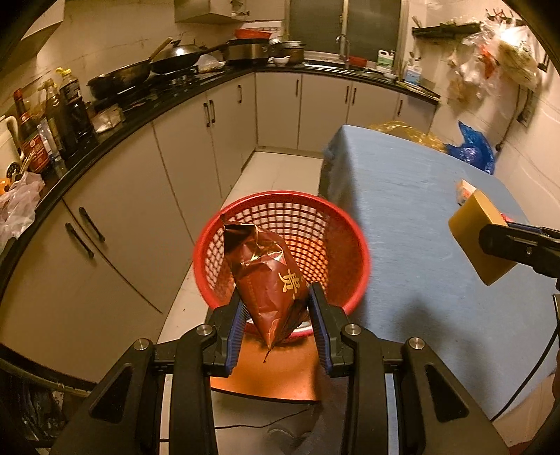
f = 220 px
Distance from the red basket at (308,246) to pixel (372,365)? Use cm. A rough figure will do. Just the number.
29
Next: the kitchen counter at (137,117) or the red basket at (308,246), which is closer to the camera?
red basket
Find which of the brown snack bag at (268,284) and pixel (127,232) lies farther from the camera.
pixel (127,232)
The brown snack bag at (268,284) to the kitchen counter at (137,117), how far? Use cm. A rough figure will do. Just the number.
68
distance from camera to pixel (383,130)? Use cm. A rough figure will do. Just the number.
95
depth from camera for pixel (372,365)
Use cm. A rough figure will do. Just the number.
6
